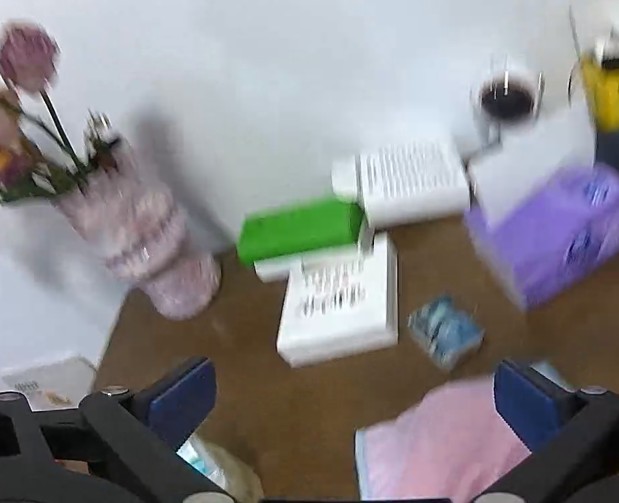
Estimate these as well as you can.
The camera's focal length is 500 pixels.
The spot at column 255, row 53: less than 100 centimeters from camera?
Yes
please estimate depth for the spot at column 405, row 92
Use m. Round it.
Roughly 0.59 meters
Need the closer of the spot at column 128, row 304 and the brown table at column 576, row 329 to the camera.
The brown table at column 576, row 329
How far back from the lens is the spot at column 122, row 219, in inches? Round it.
Roughly 23 inches
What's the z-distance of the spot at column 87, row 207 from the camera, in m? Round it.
Roughly 0.56 meters
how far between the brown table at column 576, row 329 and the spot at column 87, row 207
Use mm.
Roughly 544 millimeters
